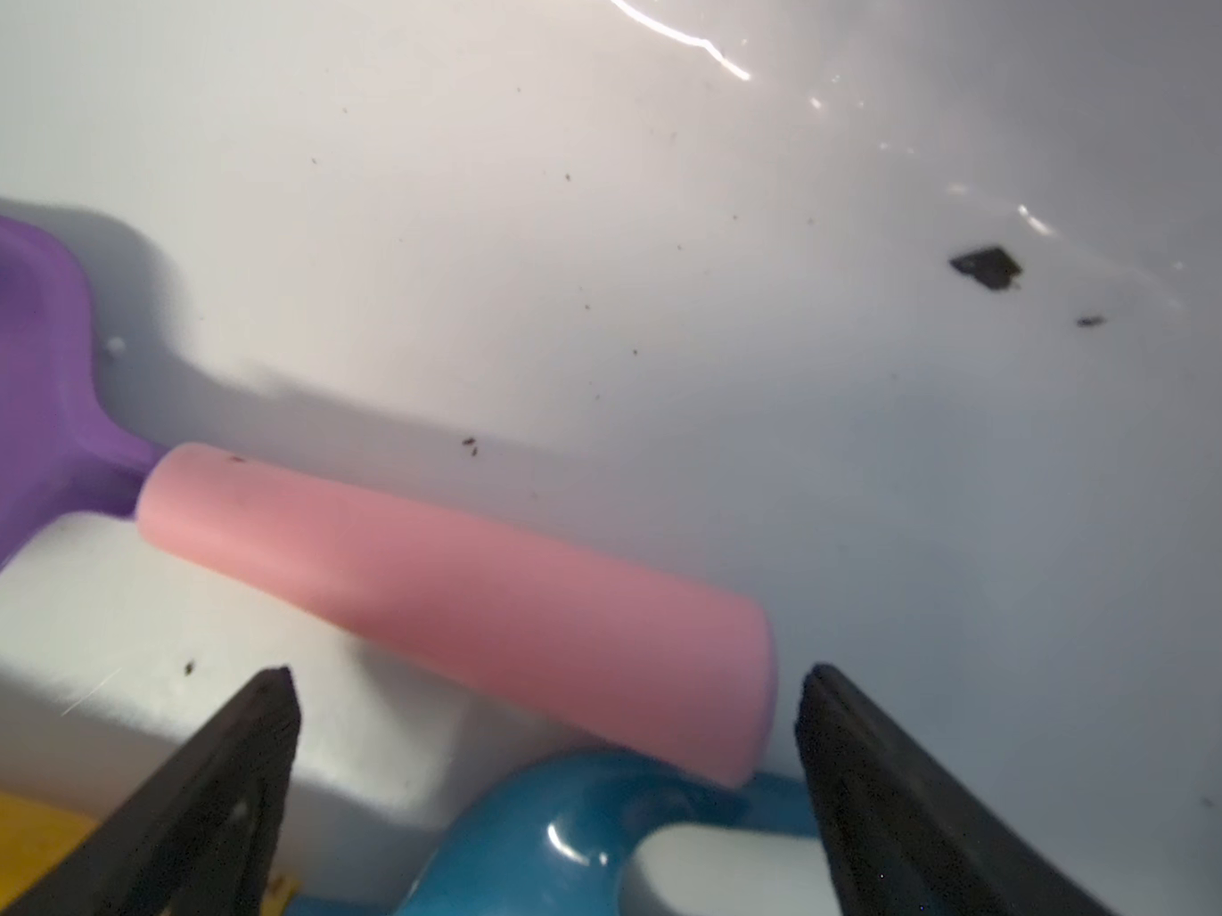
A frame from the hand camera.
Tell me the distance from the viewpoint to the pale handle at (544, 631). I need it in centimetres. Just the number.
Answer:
8.9
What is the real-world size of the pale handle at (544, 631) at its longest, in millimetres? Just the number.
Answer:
102
